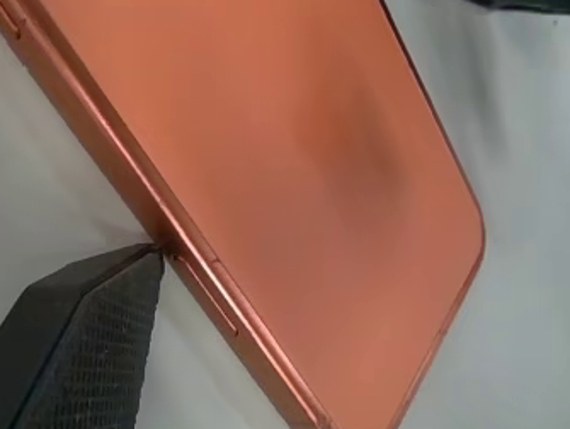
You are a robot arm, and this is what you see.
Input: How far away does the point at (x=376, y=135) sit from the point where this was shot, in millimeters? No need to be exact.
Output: 132 mm
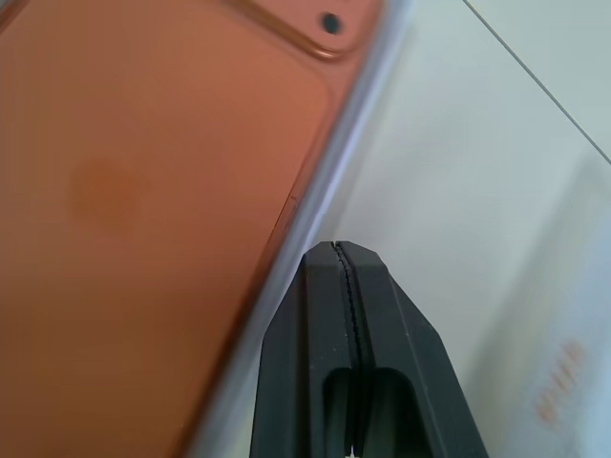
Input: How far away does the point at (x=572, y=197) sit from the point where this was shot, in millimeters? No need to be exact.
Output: 137 mm
